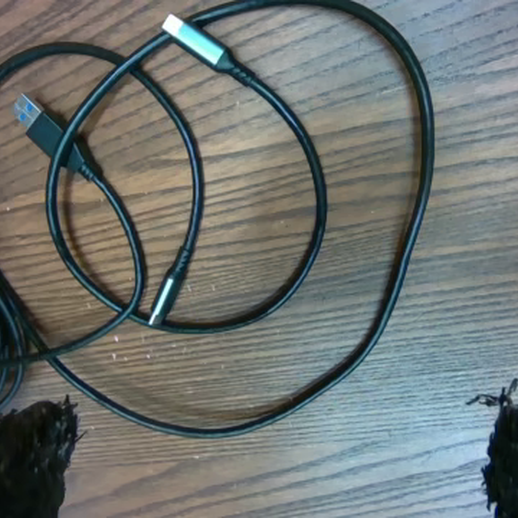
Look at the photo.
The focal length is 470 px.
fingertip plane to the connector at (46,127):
6.0 in
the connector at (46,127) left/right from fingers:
4.5 in to the left
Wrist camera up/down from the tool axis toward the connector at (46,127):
up
